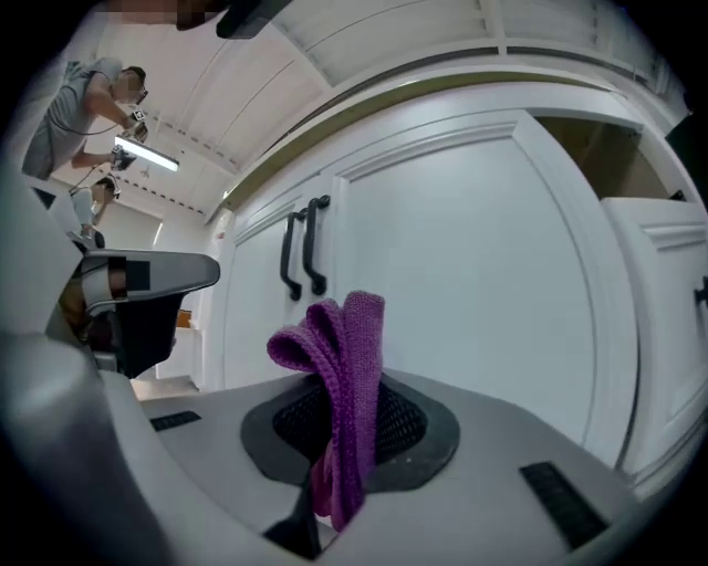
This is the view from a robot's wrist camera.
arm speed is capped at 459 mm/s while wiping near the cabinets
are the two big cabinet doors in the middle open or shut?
shut
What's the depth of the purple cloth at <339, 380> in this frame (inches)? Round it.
I'd estimate 3 inches.
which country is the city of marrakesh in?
marrakesh is in morocco.
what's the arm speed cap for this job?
459 mm/s
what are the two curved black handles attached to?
the white cabinet
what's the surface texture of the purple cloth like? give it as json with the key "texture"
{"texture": "woven and fuzzy"}
